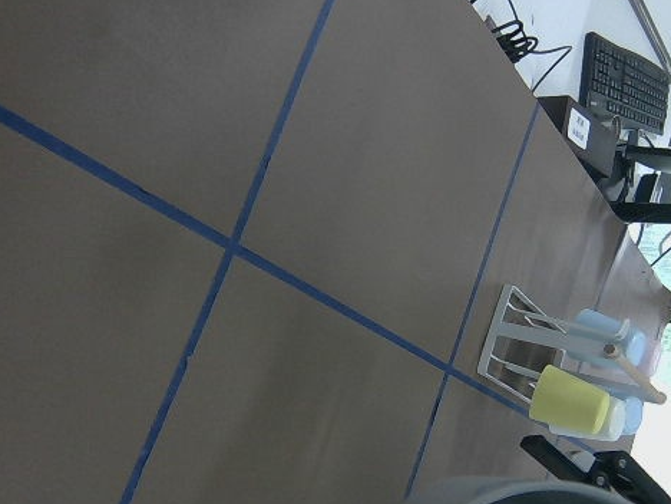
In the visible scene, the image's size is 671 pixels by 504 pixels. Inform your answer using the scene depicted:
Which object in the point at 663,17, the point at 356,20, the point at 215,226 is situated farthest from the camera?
the point at 663,17

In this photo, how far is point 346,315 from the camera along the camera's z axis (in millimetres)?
695

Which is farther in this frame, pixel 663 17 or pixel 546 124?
pixel 663 17

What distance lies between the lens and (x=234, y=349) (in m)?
0.590

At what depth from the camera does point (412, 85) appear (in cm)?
73.6

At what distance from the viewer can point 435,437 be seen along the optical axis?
84.3 centimetres

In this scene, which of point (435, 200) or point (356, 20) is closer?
point (356, 20)

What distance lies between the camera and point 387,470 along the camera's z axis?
776 mm

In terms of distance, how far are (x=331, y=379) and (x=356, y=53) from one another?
12.95 inches

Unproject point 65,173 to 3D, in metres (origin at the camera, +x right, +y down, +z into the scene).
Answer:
(-0.187, -0.054, 0.467)

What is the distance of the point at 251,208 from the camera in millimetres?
589

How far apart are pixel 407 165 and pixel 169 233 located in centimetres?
31.0

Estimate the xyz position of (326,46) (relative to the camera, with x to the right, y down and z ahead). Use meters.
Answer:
(-0.009, -0.192, 0.637)

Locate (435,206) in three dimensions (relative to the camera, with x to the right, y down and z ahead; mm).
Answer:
(118, -54, 791)

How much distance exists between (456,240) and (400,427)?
23.9 centimetres

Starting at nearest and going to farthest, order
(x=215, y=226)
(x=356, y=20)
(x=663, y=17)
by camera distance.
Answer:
(x=215, y=226) < (x=356, y=20) < (x=663, y=17)

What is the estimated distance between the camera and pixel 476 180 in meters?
0.850

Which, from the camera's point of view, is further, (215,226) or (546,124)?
(546,124)

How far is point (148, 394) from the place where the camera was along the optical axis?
0.530 m

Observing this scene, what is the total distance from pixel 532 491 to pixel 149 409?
368 millimetres

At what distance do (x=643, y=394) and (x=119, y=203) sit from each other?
809mm

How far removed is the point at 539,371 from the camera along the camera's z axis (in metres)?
1.042

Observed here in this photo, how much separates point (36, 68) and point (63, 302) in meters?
0.159
